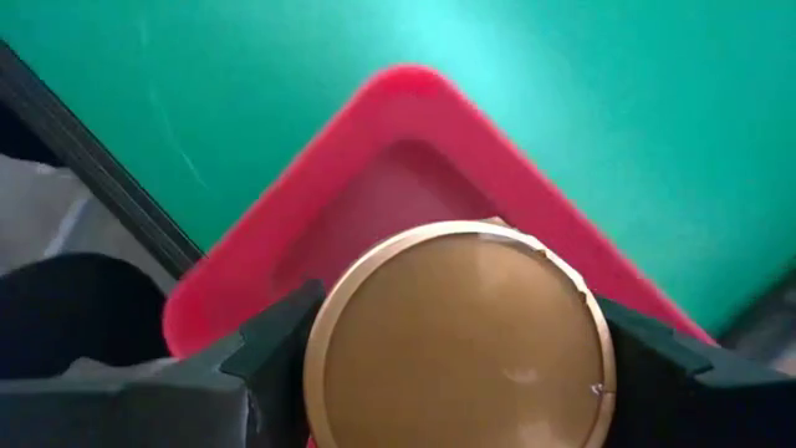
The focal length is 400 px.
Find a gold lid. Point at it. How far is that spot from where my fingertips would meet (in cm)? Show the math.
Where the fingertips would meet: at (443, 294), depth: about 10.9 cm
Gold lid: at (459, 330), depth: about 7.6 cm
Forward = object depth - fingertip depth = 7.6 - 10.9 = -3.3 cm
Right of the fingertips: about 0.0 cm
Down from the fingertips: about 0.1 cm
Distance = sqrt(forward^2 + right^2 + down^2) = sqrt((-3.3)^2 + 0.0^2 + 0.1^2) = 3.3 cm
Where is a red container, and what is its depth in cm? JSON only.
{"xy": [411, 162], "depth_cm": 18.6}
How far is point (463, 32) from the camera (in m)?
0.198
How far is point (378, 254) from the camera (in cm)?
7.7
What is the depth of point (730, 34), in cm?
19.7
